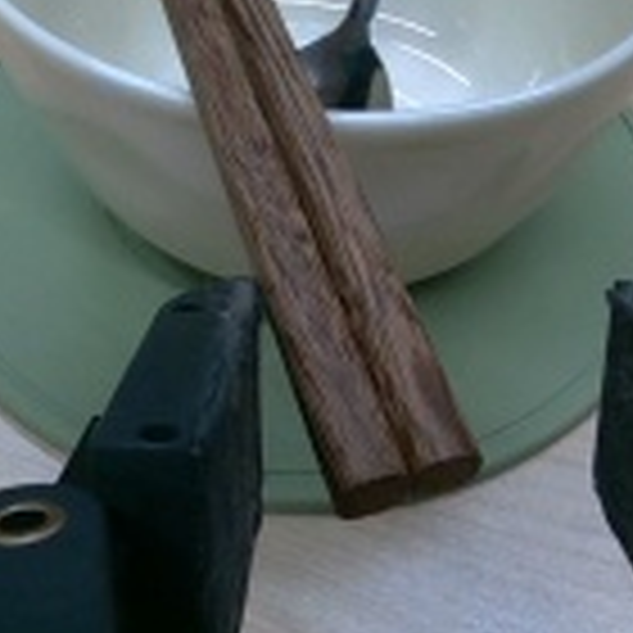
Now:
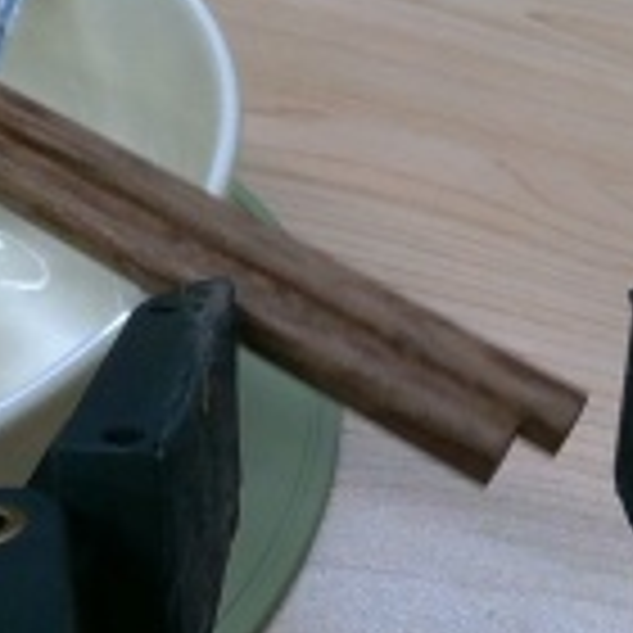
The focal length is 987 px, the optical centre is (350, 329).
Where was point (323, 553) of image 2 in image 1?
out of view
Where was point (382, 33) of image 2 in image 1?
out of view
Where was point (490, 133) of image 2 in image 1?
out of view
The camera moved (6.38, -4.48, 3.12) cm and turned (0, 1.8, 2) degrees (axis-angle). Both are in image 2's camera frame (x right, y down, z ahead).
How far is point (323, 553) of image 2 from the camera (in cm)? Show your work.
Same point in image 1: out of view, so can't triangulate
Depth ≈ 17.0 cm
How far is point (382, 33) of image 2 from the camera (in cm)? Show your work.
Same point in image 1: out of view, so can't triangulate
Depth ≈ 26.1 cm
